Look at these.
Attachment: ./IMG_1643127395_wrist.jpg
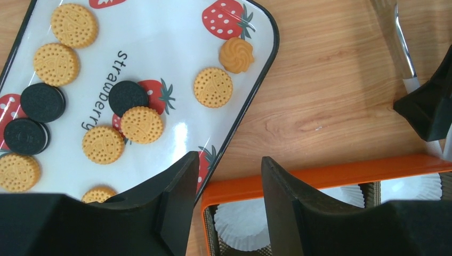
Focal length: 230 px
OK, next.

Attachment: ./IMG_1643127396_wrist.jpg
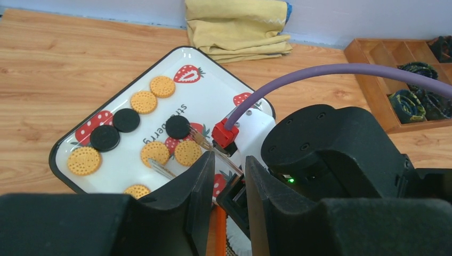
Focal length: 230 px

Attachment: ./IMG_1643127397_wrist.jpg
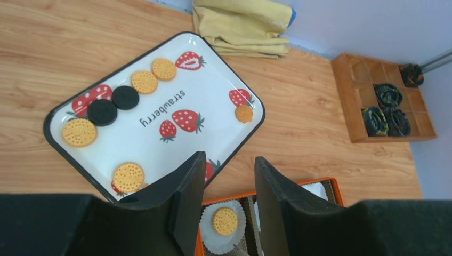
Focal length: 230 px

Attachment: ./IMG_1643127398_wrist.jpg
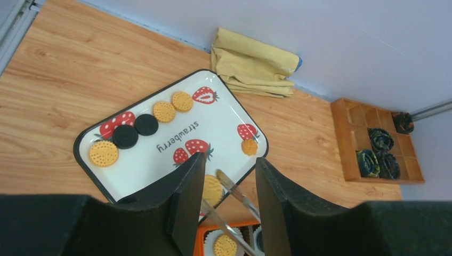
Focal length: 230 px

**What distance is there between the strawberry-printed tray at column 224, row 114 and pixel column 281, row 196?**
0.488 metres

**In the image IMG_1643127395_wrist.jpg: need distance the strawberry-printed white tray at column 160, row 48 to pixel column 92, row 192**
0.200 metres

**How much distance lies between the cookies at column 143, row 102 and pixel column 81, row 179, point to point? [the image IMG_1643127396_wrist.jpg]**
0.166 metres

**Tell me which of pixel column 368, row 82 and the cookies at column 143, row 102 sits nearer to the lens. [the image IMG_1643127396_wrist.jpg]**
the cookies at column 143, row 102

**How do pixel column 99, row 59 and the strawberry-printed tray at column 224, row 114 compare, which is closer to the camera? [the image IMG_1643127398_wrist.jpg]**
pixel column 99, row 59

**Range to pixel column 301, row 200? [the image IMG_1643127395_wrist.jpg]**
0.076 metres

